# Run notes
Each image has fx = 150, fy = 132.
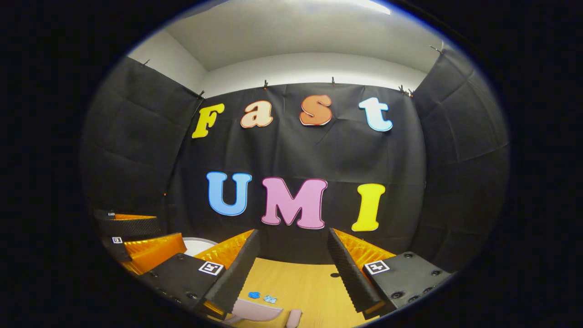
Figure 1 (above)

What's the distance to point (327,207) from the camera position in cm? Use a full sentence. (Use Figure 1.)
In camera coordinates, point (327,207) has a depth of 75.4 cm.
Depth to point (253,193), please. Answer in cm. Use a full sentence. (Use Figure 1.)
Seen from the camera, point (253,193) lies at a depth of 82.9 cm.
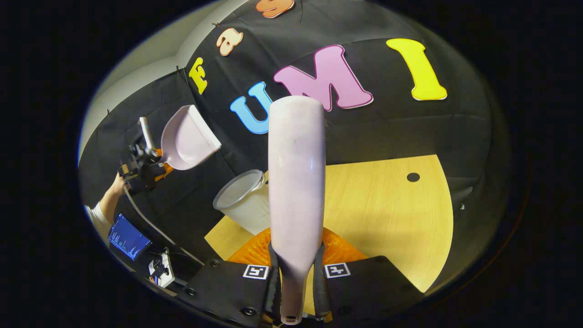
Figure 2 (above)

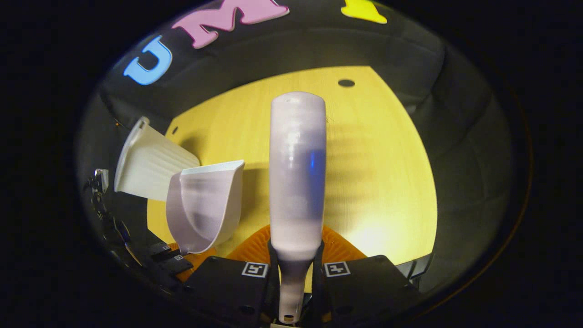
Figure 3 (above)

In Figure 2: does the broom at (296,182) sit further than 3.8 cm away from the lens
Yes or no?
Yes
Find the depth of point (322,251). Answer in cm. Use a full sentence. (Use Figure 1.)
Seen from the camera, point (322,251) lies at a depth of 72.6 cm.
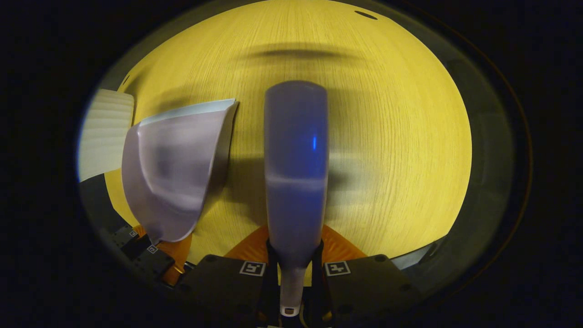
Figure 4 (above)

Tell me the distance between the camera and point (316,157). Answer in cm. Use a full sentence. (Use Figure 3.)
The z-distance from the camera to point (316,157) is 8.9 cm.
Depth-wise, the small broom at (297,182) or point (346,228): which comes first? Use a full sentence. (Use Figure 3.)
Between the small broom at (297,182) and point (346,228), the lens is nearest to the small broom at (297,182).
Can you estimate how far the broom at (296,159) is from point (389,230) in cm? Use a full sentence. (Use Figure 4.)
From point (389,230) to the broom at (296,159) it is 15.7 cm.
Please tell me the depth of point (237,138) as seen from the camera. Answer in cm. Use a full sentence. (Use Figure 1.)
Along the camera's viewing axis, point (237,138) is 88.0 cm out.
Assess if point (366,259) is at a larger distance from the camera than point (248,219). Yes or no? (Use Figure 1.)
No
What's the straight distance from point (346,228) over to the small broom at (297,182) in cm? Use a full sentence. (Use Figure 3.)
The distance of point (346,228) from the small broom at (297,182) is about 17.8 cm.
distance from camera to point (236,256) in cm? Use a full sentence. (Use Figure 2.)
The estimated depth of point (236,256) from the camera is 8.0 cm.
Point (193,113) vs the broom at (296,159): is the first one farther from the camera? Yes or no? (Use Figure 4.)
Yes
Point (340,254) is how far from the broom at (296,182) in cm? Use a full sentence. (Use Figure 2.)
Taking depth into account, the broom at (296,182) and point (340,254) are 6.8 cm apart.
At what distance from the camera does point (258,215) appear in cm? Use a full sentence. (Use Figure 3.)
The z-distance from the camera to point (258,215) is 25.6 cm.
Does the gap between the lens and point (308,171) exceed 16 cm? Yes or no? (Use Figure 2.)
No
